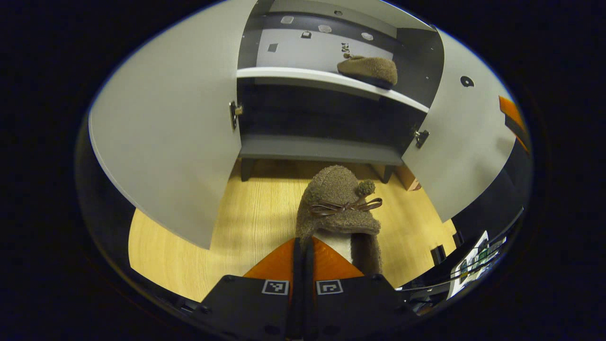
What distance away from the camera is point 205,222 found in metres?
0.15

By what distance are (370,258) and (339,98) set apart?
564 mm

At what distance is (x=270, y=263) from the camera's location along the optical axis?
0.09 m

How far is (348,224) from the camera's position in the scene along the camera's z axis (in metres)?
0.12

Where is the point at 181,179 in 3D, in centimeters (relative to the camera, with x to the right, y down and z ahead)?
(-11.7, 0.8, 11.0)

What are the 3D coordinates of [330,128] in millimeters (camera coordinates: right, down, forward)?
(91, -161, 469)

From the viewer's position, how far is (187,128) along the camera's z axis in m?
0.11

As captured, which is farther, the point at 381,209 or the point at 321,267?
the point at 381,209

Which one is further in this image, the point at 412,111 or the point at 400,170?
the point at 400,170

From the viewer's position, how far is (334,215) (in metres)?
0.14

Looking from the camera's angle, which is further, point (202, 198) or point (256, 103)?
point (256, 103)

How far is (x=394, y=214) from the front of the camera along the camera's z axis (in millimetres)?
398

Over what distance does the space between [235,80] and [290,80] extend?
11.76 inches

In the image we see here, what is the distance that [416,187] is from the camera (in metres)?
0.49

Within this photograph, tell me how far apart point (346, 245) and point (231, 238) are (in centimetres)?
27.1

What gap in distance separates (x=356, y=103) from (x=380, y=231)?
521mm

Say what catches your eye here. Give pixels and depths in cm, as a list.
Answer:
- shoe cabinet [326,151]: 38.7 cm
- wooden floor [246,222]: 33.0 cm

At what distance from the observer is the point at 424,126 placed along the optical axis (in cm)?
31.3
